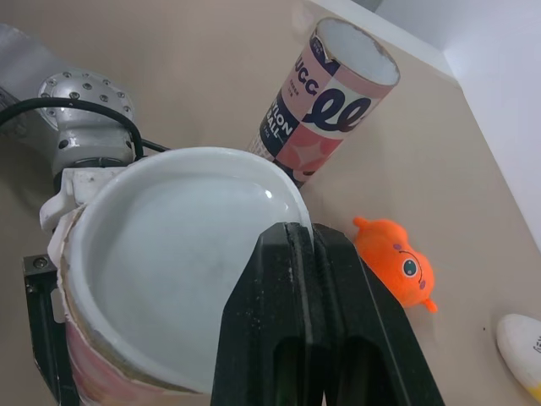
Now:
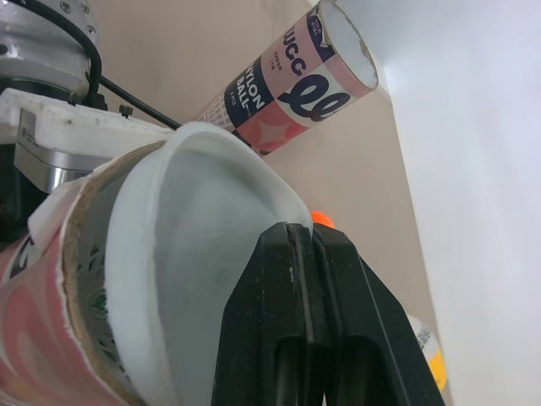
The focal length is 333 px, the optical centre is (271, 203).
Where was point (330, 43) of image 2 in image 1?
[333, 57]
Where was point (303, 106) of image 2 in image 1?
[327, 121]
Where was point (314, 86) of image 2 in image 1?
[331, 100]
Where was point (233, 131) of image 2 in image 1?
[273, 160]
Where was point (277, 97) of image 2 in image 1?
[302, 120]
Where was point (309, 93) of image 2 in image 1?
[329, 108]
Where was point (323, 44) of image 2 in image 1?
[327, 60]
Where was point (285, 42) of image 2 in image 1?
[296, 69]
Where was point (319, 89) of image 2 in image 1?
[337, 101]
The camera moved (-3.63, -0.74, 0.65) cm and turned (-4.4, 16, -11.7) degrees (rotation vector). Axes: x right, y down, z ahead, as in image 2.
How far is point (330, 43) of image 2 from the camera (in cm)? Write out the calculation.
Match in image 1: (333, 57)
Lens distortion: small
Corrected for the turn = (333, 57) rotated by (4.4, -16, 11.7) degrees = (272, 36)
Disparity in x = 272 - 330 = -58 px
Pixels from centre = 272 - 271 = 1 px
Depth = (focal length × move right - pixels from centre × move ahead) / disparity = (333 × (-3.63) - 1 × 0.65) / (-58) = (-1208.79 - 0.65) / (-58) = -1209.44 / (-58) = 20.9 cm
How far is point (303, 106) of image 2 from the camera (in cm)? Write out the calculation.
Match in image 1: (327, 121)
Lens distortion: small
Corrected for the turn = (327, 121) rotated by (4.4, -16, 11.7) degrees = (252, 98)
Disparity in x = 252 - 303 = -51 px
Pixels from centre = 252 - 271 = -19 px
Depth = (focal length × move right - pixels from centre × move ahead) / disparity = (333 × (-3.63) - (-19) × 0.65) / (-51) = (-1208.79 - (-12.35)) / (-51) = -1196.44 / (-51) = 23.5 cm
